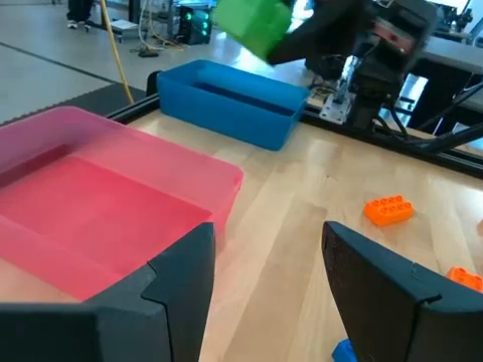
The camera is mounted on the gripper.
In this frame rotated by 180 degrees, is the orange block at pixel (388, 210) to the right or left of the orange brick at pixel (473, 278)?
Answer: Right.
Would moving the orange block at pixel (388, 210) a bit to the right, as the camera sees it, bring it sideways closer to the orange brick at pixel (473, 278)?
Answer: Yes.
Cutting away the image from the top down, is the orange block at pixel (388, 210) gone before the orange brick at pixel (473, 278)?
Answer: Yes.
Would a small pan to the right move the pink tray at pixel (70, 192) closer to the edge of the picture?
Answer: Yes.
